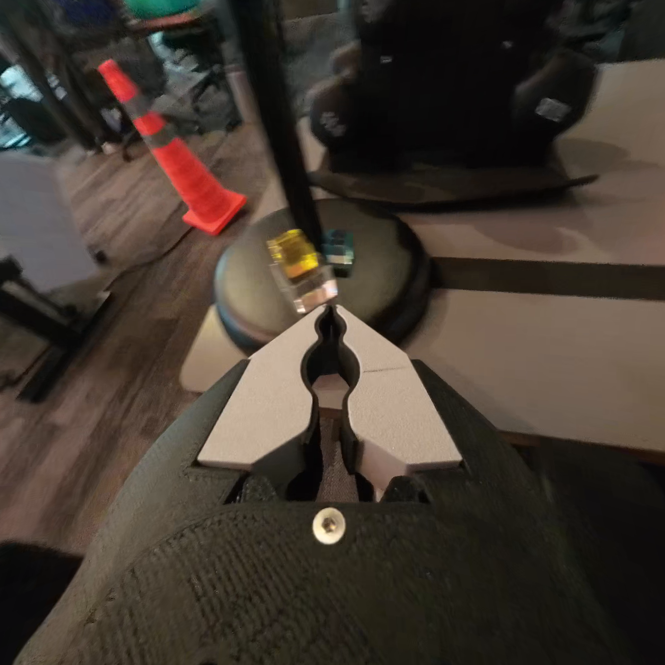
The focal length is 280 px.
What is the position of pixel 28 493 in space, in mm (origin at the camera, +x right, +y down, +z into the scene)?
(-996, 527, 915)

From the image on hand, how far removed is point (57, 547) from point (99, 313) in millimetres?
934

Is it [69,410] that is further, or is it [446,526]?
[69,410]

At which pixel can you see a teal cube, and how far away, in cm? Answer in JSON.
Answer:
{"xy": [338, 248], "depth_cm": 28.1}

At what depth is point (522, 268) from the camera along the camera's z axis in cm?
30.2

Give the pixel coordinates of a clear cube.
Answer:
[316, 291]

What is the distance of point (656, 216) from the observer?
0.319 m

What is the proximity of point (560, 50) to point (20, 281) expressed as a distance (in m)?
1.983

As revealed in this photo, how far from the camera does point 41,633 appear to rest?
4.2 cm

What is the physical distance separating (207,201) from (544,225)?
5.204 feet

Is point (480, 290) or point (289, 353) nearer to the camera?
point (289, 353)

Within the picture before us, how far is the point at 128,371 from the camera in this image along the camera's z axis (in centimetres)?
113.3

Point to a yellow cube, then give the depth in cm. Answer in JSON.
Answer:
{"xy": [293, 253], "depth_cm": 22.3}

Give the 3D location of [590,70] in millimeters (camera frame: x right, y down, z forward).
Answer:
(259, -264, 280)

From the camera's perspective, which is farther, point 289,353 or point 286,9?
point 286,9

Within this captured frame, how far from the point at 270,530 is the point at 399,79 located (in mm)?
460

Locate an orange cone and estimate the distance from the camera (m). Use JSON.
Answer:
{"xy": [180, 158], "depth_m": 1.321}

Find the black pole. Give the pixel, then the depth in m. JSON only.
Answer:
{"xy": [284, 144], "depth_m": 0.199}

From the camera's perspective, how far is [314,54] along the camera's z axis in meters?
3.373

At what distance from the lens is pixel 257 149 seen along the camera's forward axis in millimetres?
2133

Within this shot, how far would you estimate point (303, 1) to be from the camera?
4405 mm

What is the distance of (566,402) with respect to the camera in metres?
0.223
